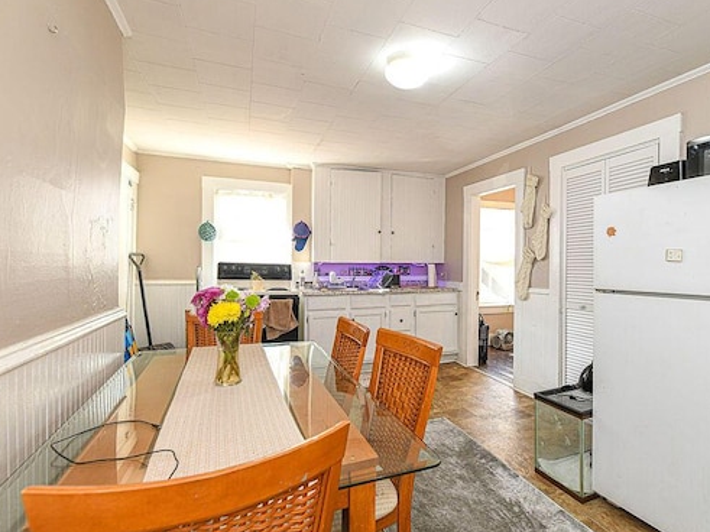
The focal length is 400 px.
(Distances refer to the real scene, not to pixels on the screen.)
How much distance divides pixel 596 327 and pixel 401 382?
1190mm

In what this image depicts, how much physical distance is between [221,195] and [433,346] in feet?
13.0

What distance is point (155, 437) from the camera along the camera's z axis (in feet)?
3.91

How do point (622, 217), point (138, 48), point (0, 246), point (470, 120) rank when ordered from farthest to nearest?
point (470, 120) → point (138, 48) → point (622, 217) → point (0, 246)

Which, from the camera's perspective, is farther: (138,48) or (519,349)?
(519,349)

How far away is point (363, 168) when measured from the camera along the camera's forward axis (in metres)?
4.96

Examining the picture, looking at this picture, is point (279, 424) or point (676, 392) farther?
point (676, 392)

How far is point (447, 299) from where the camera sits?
4.88 metres

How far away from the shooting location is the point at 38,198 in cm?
132

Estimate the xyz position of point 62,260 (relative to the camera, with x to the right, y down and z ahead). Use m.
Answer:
(-1.02, -0.02, 1.53)

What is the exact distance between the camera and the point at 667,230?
5.61 feet

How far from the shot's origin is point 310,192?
500 cm

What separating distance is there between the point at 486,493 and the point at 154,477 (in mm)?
1812

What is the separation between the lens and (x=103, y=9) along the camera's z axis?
6.12ft

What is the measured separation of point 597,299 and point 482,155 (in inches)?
103

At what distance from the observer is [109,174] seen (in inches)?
79.7

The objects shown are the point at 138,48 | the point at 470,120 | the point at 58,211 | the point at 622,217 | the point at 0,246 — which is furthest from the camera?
the point at 470,120

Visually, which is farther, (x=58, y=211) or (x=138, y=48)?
(x=138, y=48)

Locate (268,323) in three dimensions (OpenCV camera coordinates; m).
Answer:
(-0.85, 0.57, 4.13)

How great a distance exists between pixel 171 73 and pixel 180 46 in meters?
0.37

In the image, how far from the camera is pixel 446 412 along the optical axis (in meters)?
3.29

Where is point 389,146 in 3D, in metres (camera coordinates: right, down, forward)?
(0.37, -1.20, 4.02)

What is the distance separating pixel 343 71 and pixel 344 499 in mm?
2285
